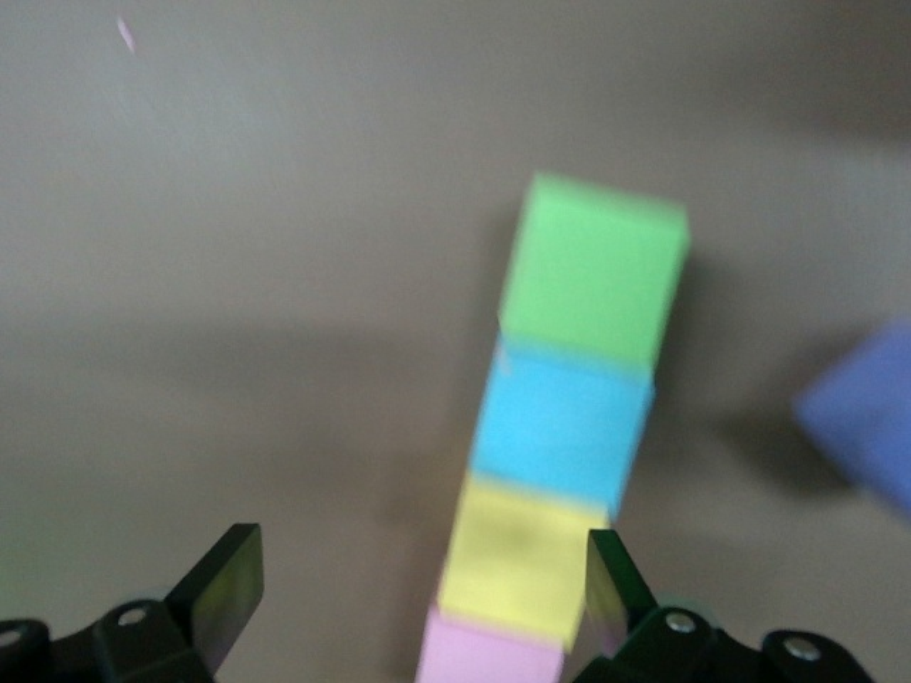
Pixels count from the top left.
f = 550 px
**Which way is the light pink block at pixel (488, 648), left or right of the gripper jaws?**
right

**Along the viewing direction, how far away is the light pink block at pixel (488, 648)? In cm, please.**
24.2

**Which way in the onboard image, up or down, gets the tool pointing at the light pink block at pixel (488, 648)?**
down

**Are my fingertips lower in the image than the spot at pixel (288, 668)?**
no

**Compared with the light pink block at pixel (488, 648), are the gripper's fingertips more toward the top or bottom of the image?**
top

